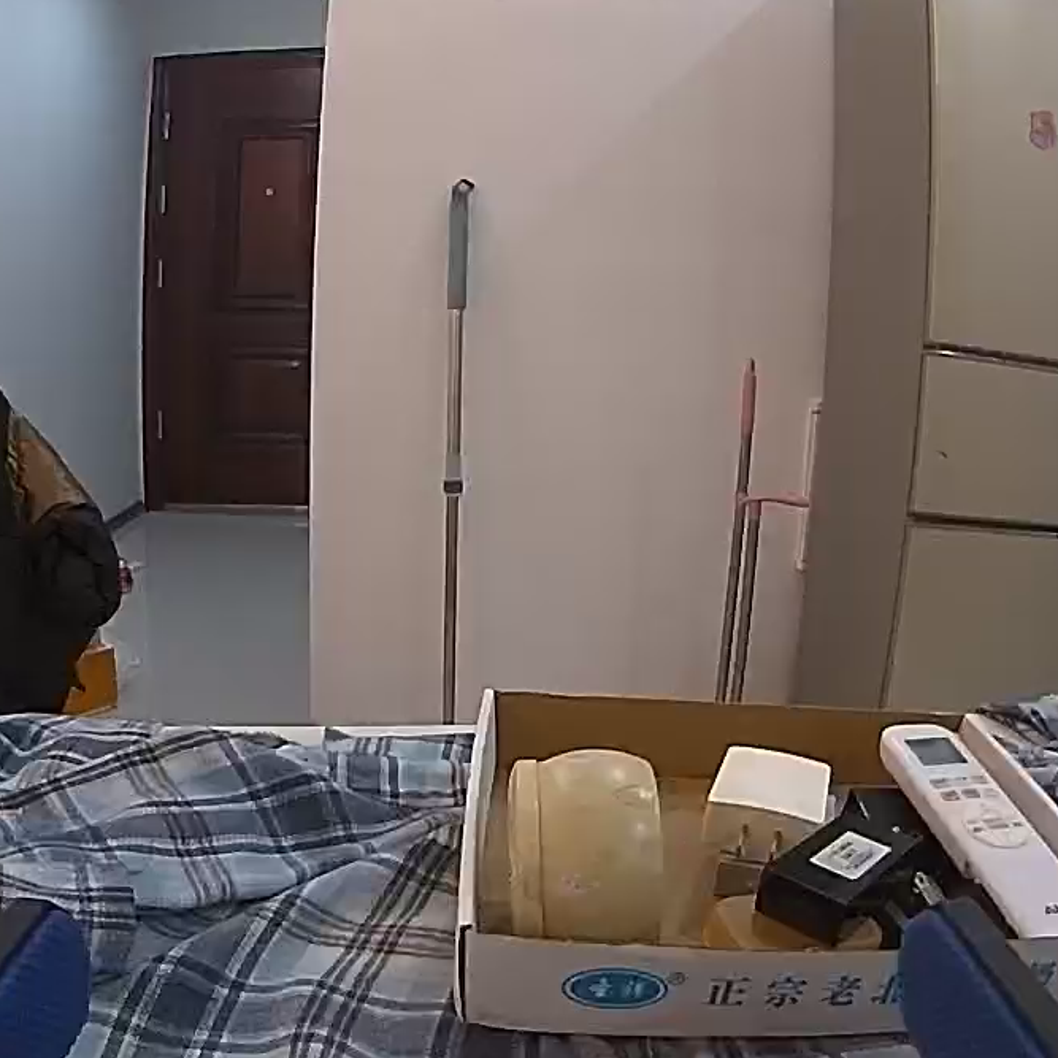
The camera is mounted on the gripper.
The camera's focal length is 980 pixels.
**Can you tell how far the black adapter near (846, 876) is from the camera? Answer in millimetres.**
Roughly 311 millimetres.

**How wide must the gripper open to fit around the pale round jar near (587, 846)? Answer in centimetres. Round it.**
Looks like 5 centimetres.

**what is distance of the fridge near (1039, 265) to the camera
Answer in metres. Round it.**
Somewhere near 1.19 metres.

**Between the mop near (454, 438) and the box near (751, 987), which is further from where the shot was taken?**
The mop is farther.

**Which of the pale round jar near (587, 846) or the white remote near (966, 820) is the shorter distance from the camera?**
Looks like the pale round jar.

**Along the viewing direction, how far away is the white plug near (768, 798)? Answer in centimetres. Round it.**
35 centimetres from the camera.

